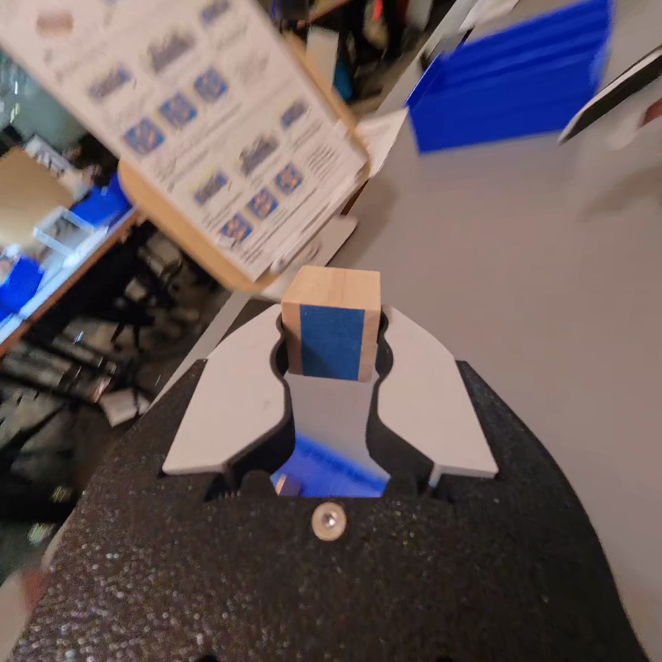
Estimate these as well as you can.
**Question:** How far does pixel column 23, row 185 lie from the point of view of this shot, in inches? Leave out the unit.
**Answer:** 44

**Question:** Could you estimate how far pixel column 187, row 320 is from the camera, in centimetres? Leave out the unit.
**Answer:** 195

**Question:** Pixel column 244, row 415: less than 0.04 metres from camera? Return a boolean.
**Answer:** false

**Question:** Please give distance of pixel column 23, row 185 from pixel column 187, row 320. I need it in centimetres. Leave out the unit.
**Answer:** 100

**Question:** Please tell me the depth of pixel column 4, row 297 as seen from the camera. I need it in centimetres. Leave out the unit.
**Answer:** 112

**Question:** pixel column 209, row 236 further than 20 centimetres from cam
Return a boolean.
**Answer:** true

